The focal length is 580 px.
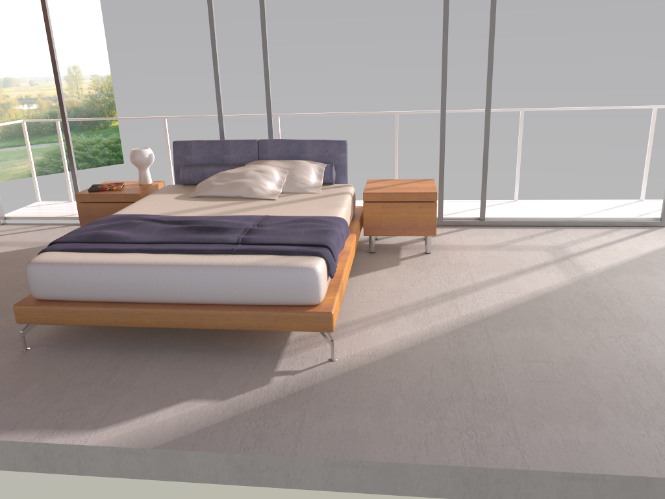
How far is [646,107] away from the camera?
5.98 m

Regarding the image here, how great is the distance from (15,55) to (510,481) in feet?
77.7

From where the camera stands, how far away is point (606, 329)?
11.8 ft

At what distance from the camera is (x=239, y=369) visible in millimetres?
3284

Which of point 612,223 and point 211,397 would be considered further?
point 612,223

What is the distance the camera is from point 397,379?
312cm

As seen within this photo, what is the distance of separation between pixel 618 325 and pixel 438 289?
4.02 feet

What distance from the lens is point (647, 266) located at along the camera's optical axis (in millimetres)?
4606

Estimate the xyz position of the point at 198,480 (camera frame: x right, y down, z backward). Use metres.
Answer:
(-0.62, 1.06, -2.66)

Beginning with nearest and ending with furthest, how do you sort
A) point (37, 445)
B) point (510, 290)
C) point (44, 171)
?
point (37, 445)
point (510, 290)
point (44, 171)

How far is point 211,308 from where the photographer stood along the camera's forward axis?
3.35m

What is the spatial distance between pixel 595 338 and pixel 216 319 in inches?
89.7

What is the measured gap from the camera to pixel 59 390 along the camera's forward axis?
10.3ft

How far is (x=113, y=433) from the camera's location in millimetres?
2754

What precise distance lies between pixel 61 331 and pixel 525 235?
4.06 m

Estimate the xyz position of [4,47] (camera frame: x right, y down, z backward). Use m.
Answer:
(-11.80, -7.25, -20.70)

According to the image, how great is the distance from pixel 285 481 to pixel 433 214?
9.44ft

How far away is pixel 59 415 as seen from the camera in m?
2.91

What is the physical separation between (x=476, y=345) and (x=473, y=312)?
48 cm

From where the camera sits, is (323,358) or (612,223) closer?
(323,358)

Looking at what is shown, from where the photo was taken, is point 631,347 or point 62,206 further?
point 62,206

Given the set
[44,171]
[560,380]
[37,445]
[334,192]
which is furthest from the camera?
[44,171]

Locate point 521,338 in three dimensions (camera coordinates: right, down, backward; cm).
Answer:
(116, 54, -353)
